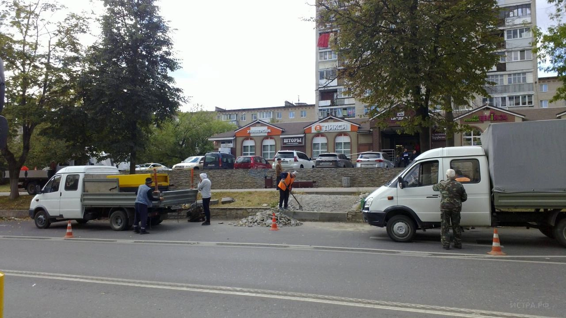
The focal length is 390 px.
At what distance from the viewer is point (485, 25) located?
13.9 meters

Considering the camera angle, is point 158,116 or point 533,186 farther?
point 158,116

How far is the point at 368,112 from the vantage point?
640 inches

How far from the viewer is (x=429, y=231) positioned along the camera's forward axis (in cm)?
1120

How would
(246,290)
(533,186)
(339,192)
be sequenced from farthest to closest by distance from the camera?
(339,192) > (533,186) > (246,290)

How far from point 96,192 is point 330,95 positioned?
172 feet

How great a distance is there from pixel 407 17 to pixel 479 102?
3464 cm

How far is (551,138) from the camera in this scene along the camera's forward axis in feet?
28.1

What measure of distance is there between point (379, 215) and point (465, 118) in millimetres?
32946

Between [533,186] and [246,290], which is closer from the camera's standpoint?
[246,290]

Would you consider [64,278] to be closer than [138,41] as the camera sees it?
Yes

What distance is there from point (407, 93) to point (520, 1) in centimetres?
4339

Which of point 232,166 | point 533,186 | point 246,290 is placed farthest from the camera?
point 232,166

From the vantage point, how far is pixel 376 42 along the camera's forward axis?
44.4 feet

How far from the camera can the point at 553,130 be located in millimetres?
8578

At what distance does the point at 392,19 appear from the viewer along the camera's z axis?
13266 mm

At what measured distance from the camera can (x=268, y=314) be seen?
4699mm

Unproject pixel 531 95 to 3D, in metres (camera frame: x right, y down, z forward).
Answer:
(29.57, -7.60, 46.25)

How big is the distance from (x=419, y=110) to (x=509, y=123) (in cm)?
578

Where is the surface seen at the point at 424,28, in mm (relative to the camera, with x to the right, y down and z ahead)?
(4628, -4295, 12742)

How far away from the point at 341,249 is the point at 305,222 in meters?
5.03

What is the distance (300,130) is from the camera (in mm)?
46250

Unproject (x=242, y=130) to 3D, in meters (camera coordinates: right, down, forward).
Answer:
(-5.06, -3.58, 48.12)
